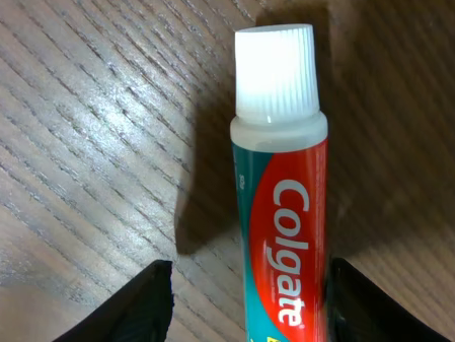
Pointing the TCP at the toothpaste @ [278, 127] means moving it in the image up.
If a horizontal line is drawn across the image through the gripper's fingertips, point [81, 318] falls below it.
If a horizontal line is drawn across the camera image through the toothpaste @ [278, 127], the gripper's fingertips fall below it.
